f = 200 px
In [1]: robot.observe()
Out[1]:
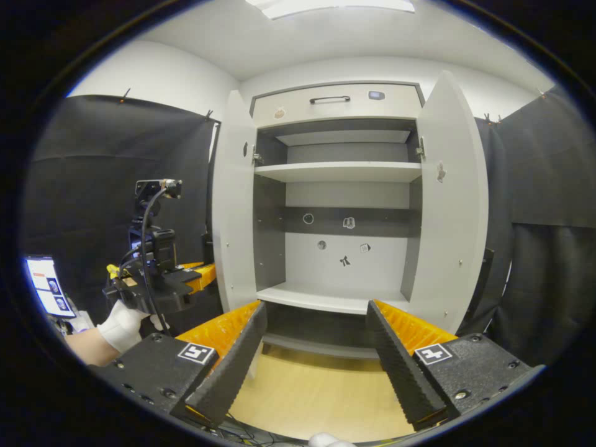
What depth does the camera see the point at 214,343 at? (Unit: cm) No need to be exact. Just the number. 9
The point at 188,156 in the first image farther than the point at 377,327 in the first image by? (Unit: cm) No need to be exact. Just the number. 97
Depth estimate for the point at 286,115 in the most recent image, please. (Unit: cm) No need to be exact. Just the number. 54
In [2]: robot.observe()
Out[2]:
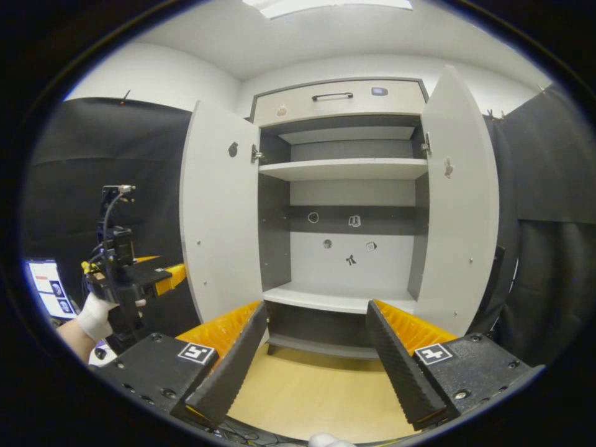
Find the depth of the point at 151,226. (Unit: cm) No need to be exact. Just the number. 88
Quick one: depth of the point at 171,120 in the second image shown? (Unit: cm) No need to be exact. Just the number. 91
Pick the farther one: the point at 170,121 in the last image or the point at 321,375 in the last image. point at 170,121 in the last image
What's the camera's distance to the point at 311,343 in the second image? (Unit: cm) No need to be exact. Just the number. 57
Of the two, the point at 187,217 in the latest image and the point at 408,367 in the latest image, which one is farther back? point at 187,217 in the latest image
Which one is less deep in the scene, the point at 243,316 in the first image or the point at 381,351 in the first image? point at 381,351 in the first image
